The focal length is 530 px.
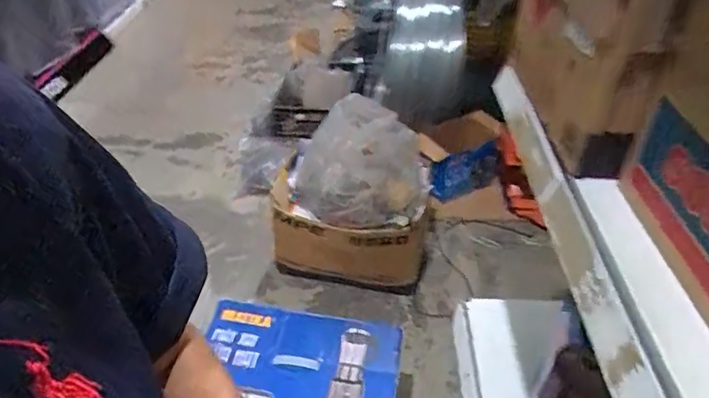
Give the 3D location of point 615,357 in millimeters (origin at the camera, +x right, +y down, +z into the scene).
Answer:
(150, 91, 305)

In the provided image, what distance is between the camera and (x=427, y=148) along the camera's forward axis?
1.763 meters

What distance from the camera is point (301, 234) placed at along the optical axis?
1477 mm

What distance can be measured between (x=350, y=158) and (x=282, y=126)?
0.805 metres

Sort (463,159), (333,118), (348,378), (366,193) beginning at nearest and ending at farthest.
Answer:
1. (348,378)
2. (366,193)
3. (333,118)
4. (463,159)

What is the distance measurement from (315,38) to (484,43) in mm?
719

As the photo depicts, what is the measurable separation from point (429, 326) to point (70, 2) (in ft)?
6.605

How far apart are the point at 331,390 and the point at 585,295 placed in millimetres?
781

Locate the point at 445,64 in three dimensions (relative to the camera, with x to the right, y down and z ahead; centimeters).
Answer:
(31.8, -47.1, 184.5)

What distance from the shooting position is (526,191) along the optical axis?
182.1 centimetres

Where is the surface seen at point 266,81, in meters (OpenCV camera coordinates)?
(-0.404, -0.539, 2.435)

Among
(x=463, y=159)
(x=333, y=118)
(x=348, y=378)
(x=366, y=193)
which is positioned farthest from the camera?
(x=463, y=159)

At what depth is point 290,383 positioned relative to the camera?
1039 millimetres

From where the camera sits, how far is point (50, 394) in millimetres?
189

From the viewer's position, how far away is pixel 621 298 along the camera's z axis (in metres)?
0.319

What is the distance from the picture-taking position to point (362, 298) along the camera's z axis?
161.5 cm

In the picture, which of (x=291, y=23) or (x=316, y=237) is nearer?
(x=316, y=237)

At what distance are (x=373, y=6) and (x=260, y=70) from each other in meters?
0.738

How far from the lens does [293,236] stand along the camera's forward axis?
1509 mm

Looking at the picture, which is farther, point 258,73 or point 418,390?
point 258,73

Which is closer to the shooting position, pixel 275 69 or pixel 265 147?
pixel 265 147

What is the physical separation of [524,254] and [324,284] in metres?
0.669

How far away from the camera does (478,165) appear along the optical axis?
1823 millimetres
